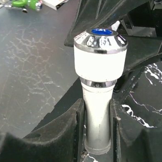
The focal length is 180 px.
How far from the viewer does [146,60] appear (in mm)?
197

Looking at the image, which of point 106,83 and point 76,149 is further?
point 106,83

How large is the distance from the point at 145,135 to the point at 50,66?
18.61 inches

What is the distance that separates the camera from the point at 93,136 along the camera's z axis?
0.438 ft

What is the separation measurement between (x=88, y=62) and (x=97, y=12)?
0.201 feet

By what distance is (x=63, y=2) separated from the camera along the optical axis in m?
0.614

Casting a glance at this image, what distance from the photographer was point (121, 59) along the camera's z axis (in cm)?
12.2

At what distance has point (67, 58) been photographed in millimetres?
505

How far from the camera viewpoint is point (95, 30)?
125mm

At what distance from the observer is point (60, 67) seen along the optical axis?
492mm

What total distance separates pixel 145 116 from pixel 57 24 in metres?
0.385

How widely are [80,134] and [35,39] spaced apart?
482 millimetres

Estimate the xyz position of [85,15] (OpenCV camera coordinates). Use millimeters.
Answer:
(5, -61, 165)

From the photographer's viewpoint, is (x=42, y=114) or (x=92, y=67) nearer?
(x=92, y=67)

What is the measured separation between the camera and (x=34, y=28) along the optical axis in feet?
1.885

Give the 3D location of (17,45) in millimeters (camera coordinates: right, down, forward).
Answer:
(-181, -102, 546)

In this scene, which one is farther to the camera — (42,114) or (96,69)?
(42,114)
